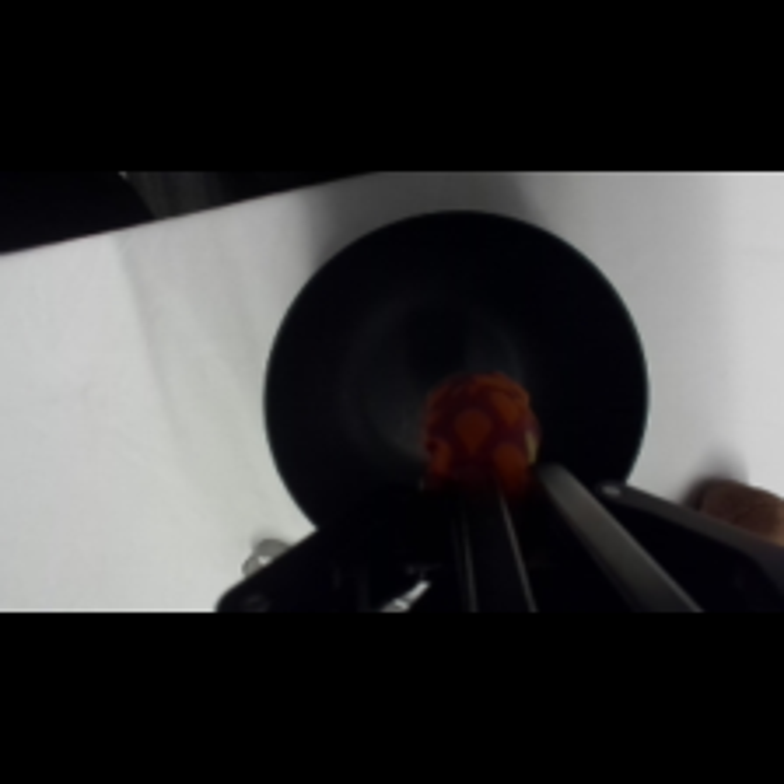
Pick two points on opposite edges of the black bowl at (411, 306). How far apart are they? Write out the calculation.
True size: about 16.8 cm
Edges: (269, 386), (636, 332)
Size in pixels = sqrt((636 - 269)^2 + (386 - 332)^2) = 371 px
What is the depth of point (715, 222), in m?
0.238
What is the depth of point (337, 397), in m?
0.243
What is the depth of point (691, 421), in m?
0.257
